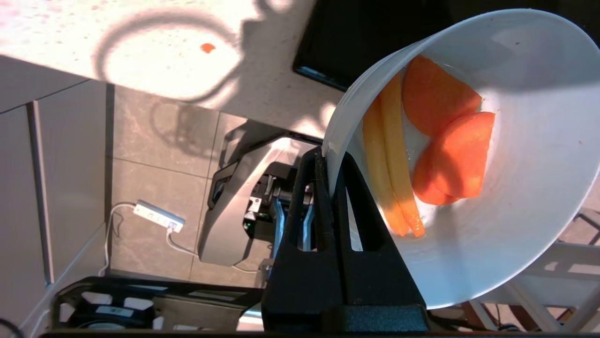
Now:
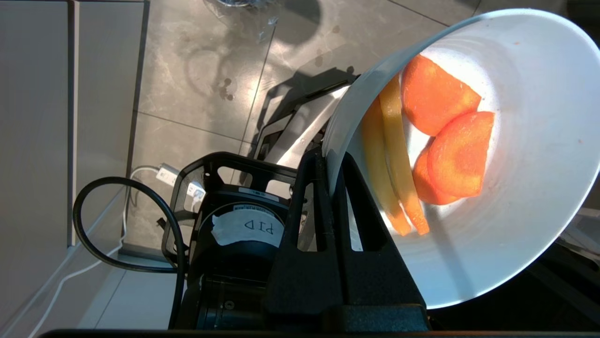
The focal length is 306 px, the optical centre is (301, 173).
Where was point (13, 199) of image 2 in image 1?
out of view
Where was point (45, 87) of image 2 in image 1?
[11, 171]
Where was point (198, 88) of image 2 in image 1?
[164, 136]
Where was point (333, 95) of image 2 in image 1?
[270, 145]
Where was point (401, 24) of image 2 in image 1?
hidden
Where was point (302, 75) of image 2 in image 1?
[254, 121]
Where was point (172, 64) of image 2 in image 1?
[139, 117]
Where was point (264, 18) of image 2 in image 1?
hidden
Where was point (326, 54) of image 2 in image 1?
hidden
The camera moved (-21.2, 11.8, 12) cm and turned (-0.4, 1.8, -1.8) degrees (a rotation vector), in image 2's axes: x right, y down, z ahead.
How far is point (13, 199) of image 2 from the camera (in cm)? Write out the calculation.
Same point in image 1: out of view, so can't triangulate
Estimated depth ≈ 51.1 cm
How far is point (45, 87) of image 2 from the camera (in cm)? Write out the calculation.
Same point in image 1: (11, 171)
Lens distortion: small
With the camera's turn undone = (11, 171) rotated by (0.4, -1.8, 1.8) degrees = (-8, 159)
Shift in y = 159 − 87 = 72 px
Pixels from centre = 159 − 173 = -14 px
Depth = (focal length × move down − pixels from centre × move ahead) / shift = (306 × 11.8 − (-14) × 12) / 72 = (3610.8 − (-168)) / 72 = 3778.8 / 72 = 52.5 cm
